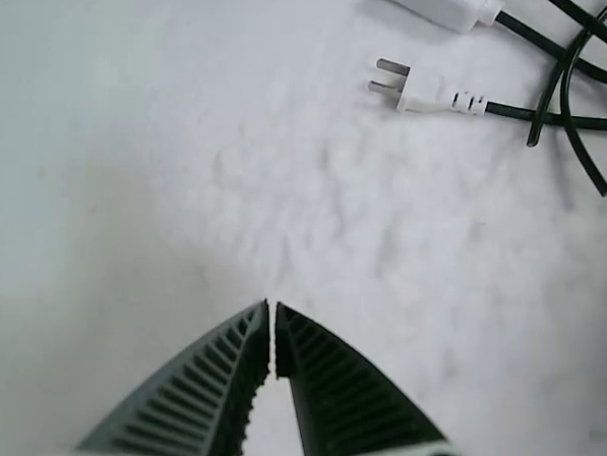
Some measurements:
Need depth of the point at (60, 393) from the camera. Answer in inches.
About 7.5 in
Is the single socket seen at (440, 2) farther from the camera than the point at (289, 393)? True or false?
True
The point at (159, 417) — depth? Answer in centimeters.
About 8.2 cm
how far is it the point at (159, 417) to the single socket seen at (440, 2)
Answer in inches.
About 8.3 in
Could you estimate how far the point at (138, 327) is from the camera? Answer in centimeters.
About 19.6 cm
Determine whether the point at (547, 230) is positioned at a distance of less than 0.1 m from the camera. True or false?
False
